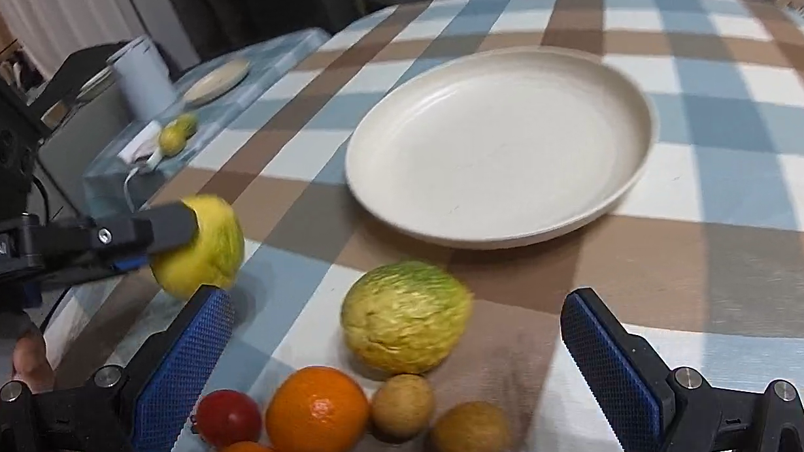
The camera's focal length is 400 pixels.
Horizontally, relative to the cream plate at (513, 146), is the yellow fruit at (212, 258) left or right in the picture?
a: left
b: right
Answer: a
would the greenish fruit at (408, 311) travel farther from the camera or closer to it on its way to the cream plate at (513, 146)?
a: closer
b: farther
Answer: b
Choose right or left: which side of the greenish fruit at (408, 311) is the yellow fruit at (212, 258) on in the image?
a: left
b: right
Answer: a
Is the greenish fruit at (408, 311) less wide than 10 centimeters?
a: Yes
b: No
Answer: a
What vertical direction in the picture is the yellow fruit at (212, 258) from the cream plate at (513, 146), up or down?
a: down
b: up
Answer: a
